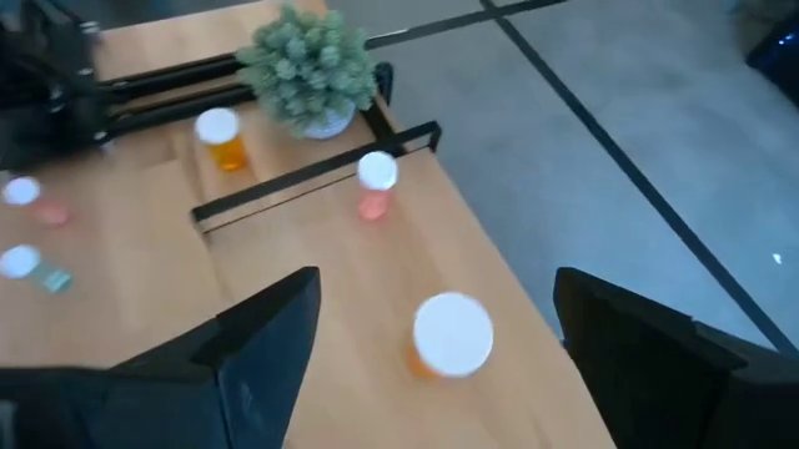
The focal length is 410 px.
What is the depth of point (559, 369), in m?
0.283
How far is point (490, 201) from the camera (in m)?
1.455
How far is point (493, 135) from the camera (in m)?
1.593
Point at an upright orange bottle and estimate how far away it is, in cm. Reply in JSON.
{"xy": [451, 336], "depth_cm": 22.5}
